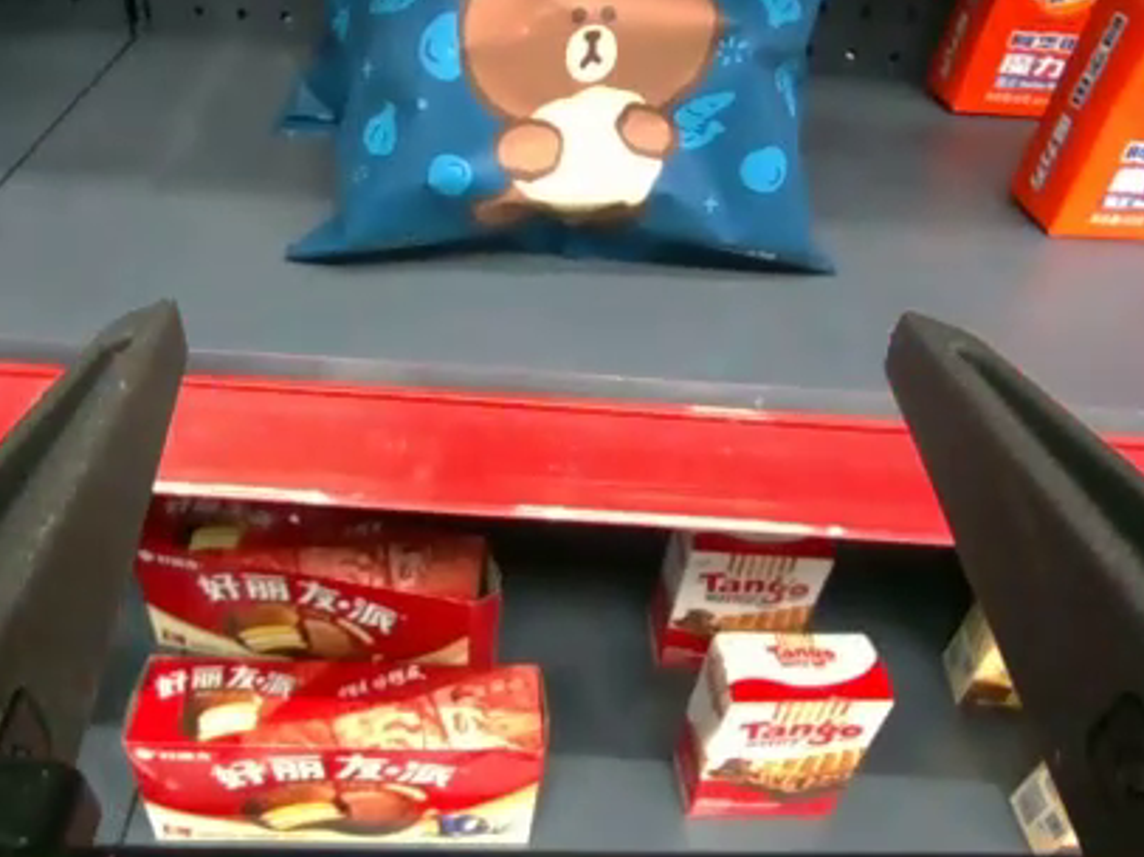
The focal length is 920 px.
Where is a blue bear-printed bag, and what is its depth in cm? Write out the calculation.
Pixel: (584, 7)
Opposite edges: (345, 63), (801, 63)
Span in pixels = 801 - 345 = 456 px
Real span ≈ 16.1 cm
Depth = focal length · real span / span in pixels = 920 · 16.1 / 456 = 32.5 cm
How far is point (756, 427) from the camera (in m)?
0.296
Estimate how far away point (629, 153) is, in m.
0.314
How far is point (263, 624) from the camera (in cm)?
62.8
